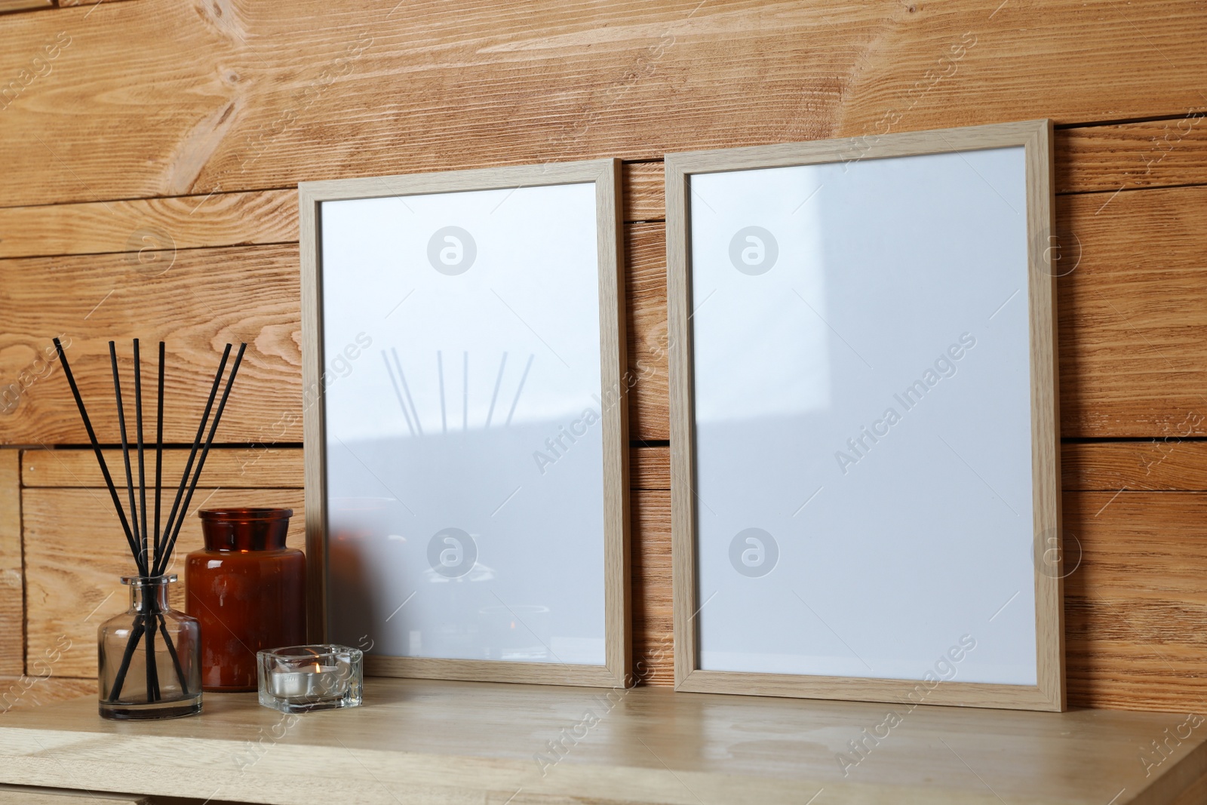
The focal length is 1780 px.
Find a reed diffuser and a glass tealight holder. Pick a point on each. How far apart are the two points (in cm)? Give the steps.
Reed diffuser: pixel (152, 624), depth ≈ 105.3 cm
Glass tealight holder: pixel (311, 677), depth ≈ 105.2 cm
Offset in the image plane ≈ 9.9 cm
Depth offset = 105.3 - 105.2 = 0.1 cm
Total distance = √(offset in the image plane² + depth offset²) = √(9.9² + 0.1²) = 9.9 cm
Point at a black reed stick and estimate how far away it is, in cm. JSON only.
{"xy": [184, 509], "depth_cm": 111.0}
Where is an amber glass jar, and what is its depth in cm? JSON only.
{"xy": [243, 593], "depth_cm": 110.2}
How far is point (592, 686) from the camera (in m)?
1.10
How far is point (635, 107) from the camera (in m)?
1.12
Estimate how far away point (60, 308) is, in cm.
123.3
